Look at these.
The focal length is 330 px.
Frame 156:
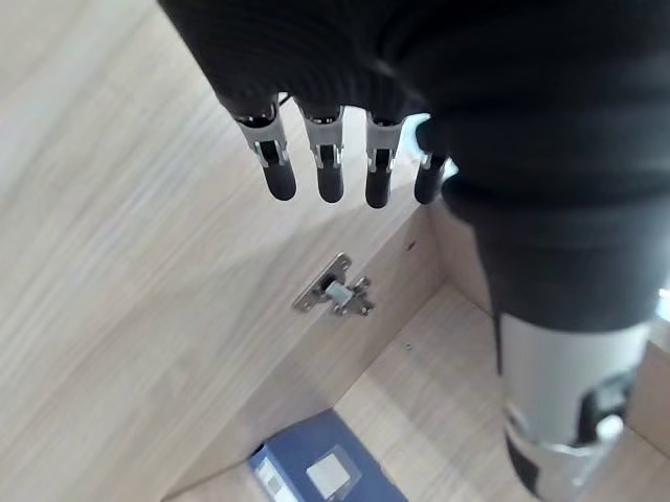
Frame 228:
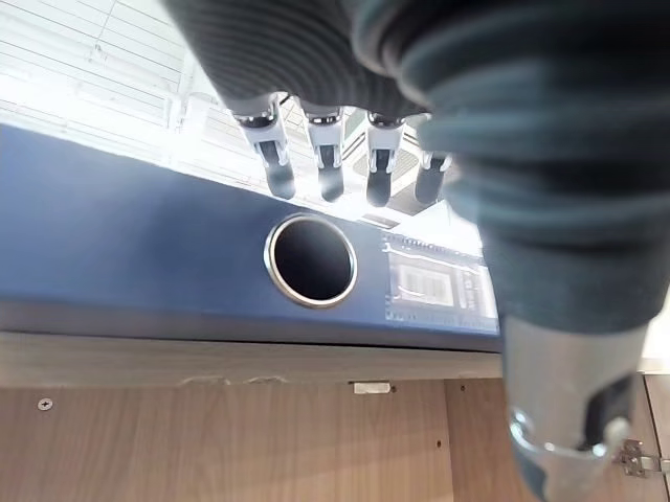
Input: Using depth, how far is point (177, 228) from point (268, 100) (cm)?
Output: 4.6 centimetres
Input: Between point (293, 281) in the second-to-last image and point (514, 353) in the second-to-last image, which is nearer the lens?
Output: point (514, 353) in the second-to-last image
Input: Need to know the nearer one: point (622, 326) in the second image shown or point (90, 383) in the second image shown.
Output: point (622, 326) in the second image shown
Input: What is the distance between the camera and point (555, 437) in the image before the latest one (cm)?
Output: 8.4 centimetres
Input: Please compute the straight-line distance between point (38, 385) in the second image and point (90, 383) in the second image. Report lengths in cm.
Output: 1.0 centimetres
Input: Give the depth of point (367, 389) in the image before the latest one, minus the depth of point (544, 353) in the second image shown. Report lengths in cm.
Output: 57.9 centimetres
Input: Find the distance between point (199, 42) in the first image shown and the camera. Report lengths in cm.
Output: 7.2 centimetres
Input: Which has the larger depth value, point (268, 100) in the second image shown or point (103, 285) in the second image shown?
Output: point (268, 100) in the second image shown
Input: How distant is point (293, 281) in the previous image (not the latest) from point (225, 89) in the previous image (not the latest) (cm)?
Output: 27.1 centimetres
